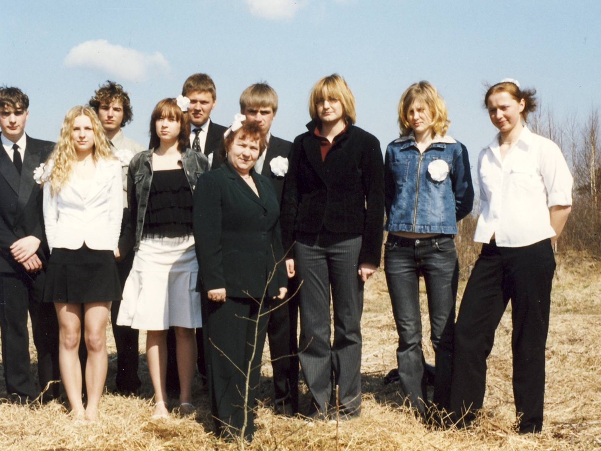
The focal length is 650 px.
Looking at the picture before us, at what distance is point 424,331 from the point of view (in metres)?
8.01

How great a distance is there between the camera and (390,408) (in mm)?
4666

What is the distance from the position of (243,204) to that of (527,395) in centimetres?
211

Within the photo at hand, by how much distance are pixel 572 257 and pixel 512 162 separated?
17907mm

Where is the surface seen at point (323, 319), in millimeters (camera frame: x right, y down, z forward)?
(156, 639, 4374)

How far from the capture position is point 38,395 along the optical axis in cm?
485

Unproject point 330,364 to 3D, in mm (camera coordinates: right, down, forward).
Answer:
(210, 964, 4475)

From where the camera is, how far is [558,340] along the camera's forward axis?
733 cm

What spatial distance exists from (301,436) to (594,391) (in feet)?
9.65

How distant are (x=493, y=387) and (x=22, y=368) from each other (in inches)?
147

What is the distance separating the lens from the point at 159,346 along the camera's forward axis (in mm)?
4506

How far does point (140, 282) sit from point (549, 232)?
2650 mm

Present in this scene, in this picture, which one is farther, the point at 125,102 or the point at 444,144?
the point at 125,102

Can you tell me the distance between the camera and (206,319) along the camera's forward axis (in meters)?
3.95

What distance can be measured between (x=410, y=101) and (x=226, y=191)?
140 centimetres

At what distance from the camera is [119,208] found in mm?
4375

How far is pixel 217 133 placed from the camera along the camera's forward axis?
4979 mm

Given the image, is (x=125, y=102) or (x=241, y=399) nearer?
(x=241, y=399)

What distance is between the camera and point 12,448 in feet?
12.6

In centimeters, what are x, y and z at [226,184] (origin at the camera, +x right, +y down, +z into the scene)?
(-45, -25, 394)
